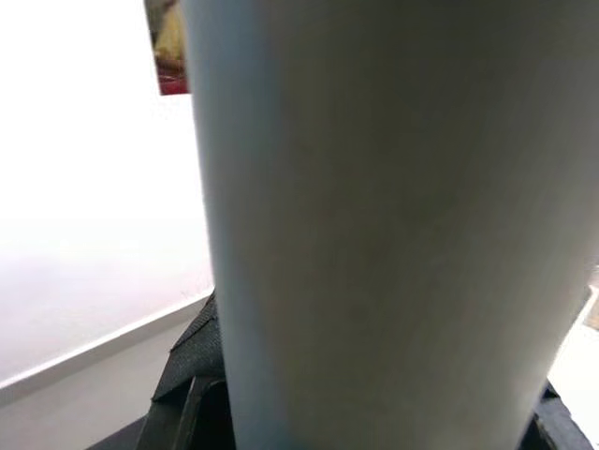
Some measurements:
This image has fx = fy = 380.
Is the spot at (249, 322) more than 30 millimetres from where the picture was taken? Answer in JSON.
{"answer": true}
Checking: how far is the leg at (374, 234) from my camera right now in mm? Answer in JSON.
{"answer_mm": 55}
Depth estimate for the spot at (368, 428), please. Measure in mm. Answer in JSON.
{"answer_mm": 66}
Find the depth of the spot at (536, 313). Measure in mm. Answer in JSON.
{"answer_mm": 59}
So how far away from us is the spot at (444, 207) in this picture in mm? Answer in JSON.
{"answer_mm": 54}
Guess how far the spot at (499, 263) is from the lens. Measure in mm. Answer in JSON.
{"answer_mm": 55}
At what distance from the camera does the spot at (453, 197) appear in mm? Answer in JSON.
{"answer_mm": 53}
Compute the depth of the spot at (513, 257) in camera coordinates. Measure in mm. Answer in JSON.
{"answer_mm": 55}
